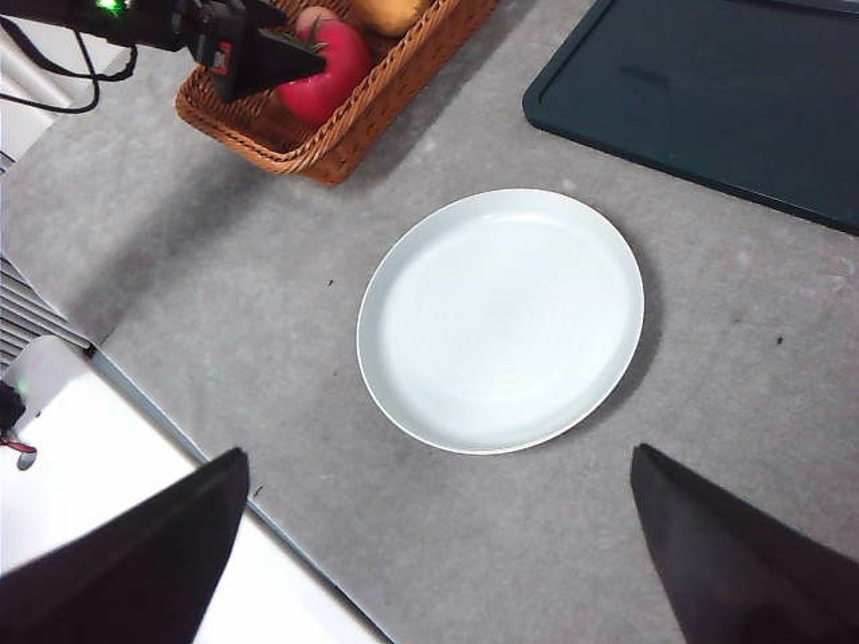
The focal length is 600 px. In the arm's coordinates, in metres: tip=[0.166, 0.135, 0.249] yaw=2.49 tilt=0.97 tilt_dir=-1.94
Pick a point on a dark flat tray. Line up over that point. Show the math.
Dark flat tray: at (712, 94)
Going straight down, the gripper lands at: (607, 600)
Gap right in the image ≈ 0.112 m
Gap up in the image ≈ 0.307 m
Image right, in the arm's axes = (cos(yaw), sin(yaw)) = (cos(2.49), sin(2.49)) = (-0.795, 0.606)
Image up, in the arm's axes = (-sin(yaw), cos(yaw)) = (-0.606, -0.795)
Move = gap right * image right + gap up * image up = 0.112 * (-0.795, 0.606) + 0.307 * (-0.606, -0.795) = (-0.275, -0.176) m
New position = tip + move = (0.166, 0.135) + (-0.275, -0.176) = (-0.109, -0.041) m
Length of the move = sqrt((-0.275)^2 + (-0.176)^2) = 0.326 m
Lined up already (within 0.02 m)? 0.326 >= 0.02, so no
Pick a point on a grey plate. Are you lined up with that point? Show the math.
Grey plate: at (498, 315)
Going straight down, the gripper lands at: (607, 600)
Gap right in the image ≈ -0.045 m
Gap up in the image ≈ 0.167 m
Image right, in the arm's axes = (cos(yaw), sin(yaw)) = (cos(2.49), sin(2.49)) = (-0.795, 0.606)
Image up, in the arm's axes = (-sin(yaw), cos(yaw)) = (-0.606, -0.795)
Move = gap right * image right + gap up * image up = -0.045 * (-0.795, 0.606) + 0.167 * (-0.606, -0.795) = (-0.065, -0.160) m
New position = tip + move = (0.166, 0.135) + (-0.065, -0.160) = (0.101, -0.025) m
Length of the move = sqrt((-0.065)^2 + (-0.160)^2) = 0.173 m
Lined up (within 0.02 m)? 0.173 >= 0.02, so no
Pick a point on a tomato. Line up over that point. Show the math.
Tomato: at (330, 61)
Going straight down, the gripper lands at: (607, 600)
Gap right in the image ≈ -0.145 m
Gap up in the image ≈ 0.368 m
Image right, in the arm's axes = (cos(yaw), sin(yaw)) = (cos(2.49), sin(2.49)) = (-0.795, 0.606)
Image up, in the arm's axes = (-sin(yaw), cos(yaw)) = (-0.606, -0.795)
Move = gap right * image right + gap up * image up = -0.145 * (-0.795, 0.606) + 0.368 * (-0.606, -0.795) = (-0.108, -0.380) m
New position = tip + move = (0.166, 0.135) + (-0.108, -0.380) = (0.058, -0.245) m
Length of the move = sqrt((-0.108)^2 + (-0.380)^2) = 0.395 m
Lined up already (within 0.02 m)? 0.395 >= 0.02, so no
